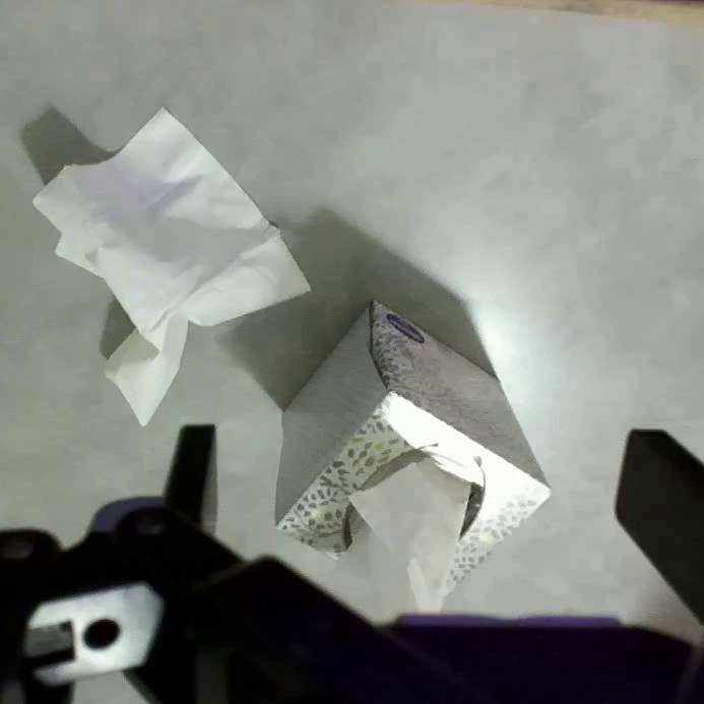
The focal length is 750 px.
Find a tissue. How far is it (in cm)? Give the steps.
Position in the image: (165, 230)
Opposite edges: (77, 165), (208, 325)
Apparent span = √((208 - 77)² + (325 - 165)²) = 207 px
Real span ≈ 12.2 cm
Distance = focal length × real span / apparent span = 750 × 12.2 / 207 = 44.2 cm
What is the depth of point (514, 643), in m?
0.09
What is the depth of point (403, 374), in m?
0.41
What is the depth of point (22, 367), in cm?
54.3
